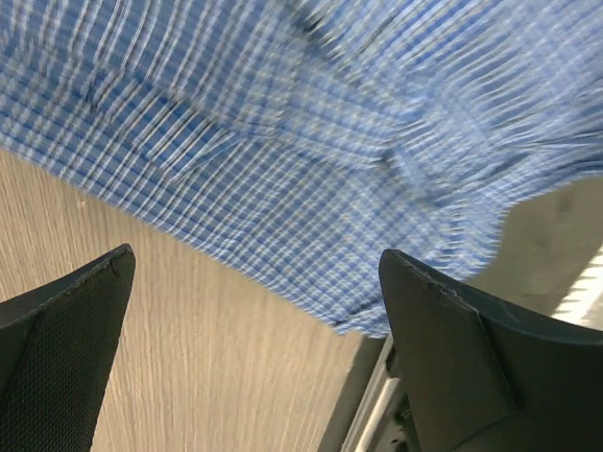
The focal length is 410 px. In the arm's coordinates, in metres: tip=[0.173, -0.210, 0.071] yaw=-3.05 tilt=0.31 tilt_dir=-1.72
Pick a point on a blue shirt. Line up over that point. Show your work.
Blue shirt: at (281, 87)
Spot straight below the gripper: (252, 173)
Error right in the image ≈ 0.014 m
Error up in the image ≈ 0.043 m
Image right, in the arm's axes = (cos(yaw), sin(yaw)) = (cos(-3.05), sin(-3.05)) = (-0.996, -0.091)
Image up, in the arm's axes = (-sin(yaw), cos(yaw)) = (0.091, -0.996)
Move = error right × image right + error up × image up = 0.014 × (-0.996, -0.091) + 0.043 × (0.091, -0.996) = (-0.010, -0.044) m
Goal = tip + move = (0.173, -0.210) + (-0.010, -0.044) = (0.163, -0.254) m
Distance to move = √((-0.010)² + (-0.044)²) = 0.045 m
Lined up before the move (within 0.02 m)? 0.045 ≥ 0.02, so no
